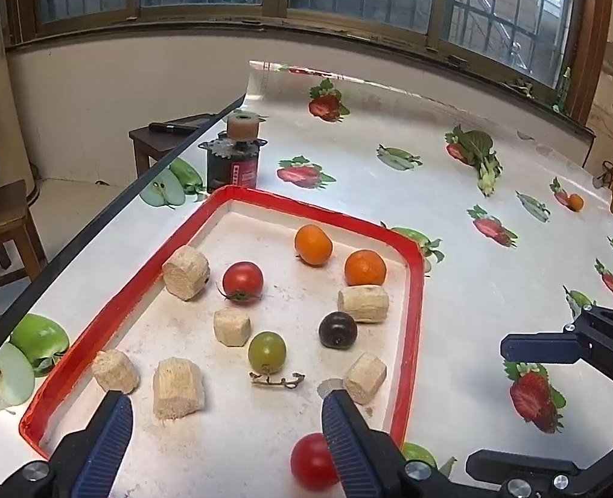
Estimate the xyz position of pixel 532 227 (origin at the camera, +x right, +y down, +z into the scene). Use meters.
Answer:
(0.360, -0.046, 0.509)

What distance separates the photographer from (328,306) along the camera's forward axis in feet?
0.976

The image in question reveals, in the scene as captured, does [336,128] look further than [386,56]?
No

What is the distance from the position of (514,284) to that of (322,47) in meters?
1.229

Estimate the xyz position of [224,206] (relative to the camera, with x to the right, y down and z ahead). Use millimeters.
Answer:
(-82, -44, 372)

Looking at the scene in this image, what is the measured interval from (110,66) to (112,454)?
178.8 centimetres

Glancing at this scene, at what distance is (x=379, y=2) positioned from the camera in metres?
1.302

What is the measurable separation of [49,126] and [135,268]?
1892mm

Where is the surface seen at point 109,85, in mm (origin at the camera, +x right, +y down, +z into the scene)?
(-864, -806, 1448)

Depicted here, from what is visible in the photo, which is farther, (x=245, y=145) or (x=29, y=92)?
(x=29, y=92)

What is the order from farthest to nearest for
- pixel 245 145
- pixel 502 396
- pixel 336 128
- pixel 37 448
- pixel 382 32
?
pixel 382 32, pixel 336 128, pixel 245 145, pixel 502 396, pixel 37 448

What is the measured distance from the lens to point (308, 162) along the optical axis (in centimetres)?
51.2

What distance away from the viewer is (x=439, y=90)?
1.306 meters

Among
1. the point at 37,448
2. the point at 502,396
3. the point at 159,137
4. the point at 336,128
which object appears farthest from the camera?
the point at 159,137

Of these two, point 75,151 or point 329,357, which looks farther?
point 75,151

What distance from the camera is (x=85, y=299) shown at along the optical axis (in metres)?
0.246

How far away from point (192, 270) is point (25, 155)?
6.291 feet

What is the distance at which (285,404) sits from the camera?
22.2cm

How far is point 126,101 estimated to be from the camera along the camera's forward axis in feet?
4.922

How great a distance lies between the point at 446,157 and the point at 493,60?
3.308 feet

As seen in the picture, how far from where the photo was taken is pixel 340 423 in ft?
0.322

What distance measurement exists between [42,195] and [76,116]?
1.662ft

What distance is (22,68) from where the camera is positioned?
135.4cm
